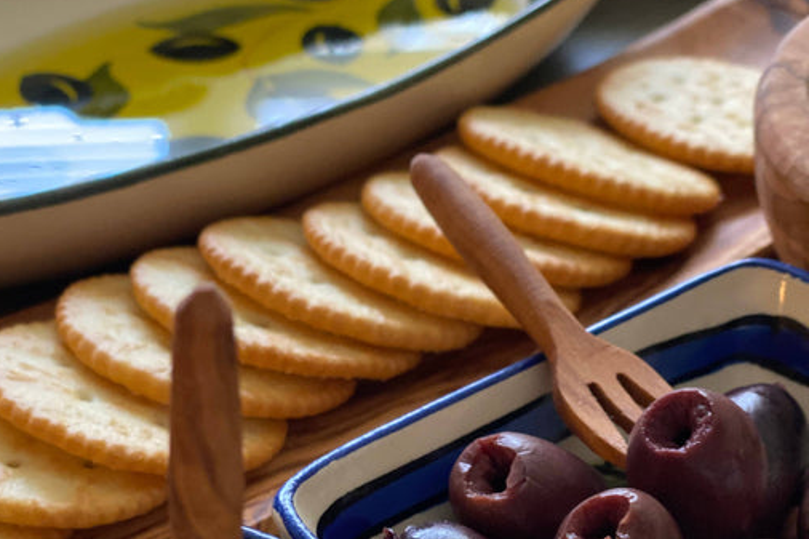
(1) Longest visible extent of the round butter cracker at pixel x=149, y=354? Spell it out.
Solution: Four centimetres
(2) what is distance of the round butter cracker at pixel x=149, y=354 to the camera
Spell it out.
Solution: Thirty centimetres
